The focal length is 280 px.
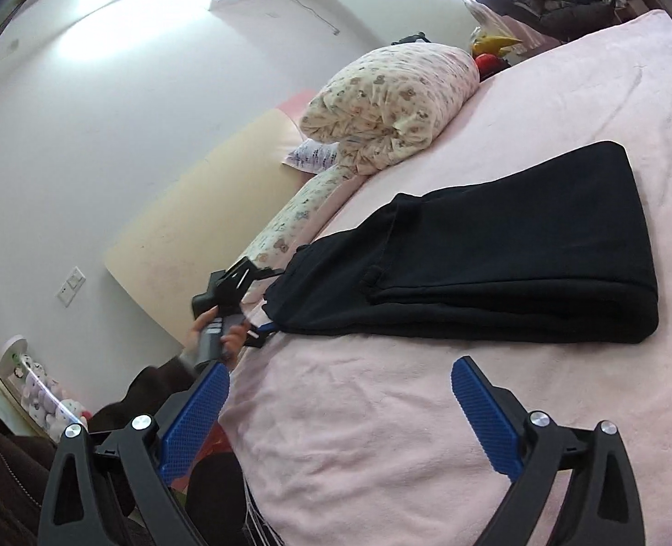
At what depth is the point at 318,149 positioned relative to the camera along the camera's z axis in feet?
4.018

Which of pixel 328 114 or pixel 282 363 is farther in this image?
pixel 328 114

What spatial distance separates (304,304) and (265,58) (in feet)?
6.535

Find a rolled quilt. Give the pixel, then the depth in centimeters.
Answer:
(387,117), 69.7 centimeters

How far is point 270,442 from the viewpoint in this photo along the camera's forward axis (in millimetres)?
242

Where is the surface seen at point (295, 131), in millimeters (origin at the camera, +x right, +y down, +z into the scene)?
(-223, -773, 1394)

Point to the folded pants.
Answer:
(516, 268)

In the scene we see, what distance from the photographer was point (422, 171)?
1.856ft

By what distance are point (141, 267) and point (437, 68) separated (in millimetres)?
1332

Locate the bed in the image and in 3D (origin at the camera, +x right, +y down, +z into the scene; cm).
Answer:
(387, 442), at (3.3, 11.0, 15.7)

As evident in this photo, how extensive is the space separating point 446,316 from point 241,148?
139.1cm

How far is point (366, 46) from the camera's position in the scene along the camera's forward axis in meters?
1.958

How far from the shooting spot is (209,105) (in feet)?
4.217

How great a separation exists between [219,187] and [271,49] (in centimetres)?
134.3

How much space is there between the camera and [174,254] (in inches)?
42.05

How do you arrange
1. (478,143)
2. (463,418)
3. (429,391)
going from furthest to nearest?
1. (478,143)
2. (429,391)
3. (463,418)

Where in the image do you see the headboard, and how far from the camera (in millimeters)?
(195, 222), 1135 millimeters

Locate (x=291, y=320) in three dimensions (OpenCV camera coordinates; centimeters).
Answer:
(-6.7, 7.1, 41.4)

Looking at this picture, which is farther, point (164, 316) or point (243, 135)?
point (243, 135)

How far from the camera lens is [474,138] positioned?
47.6cm

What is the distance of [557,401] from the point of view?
0.097m
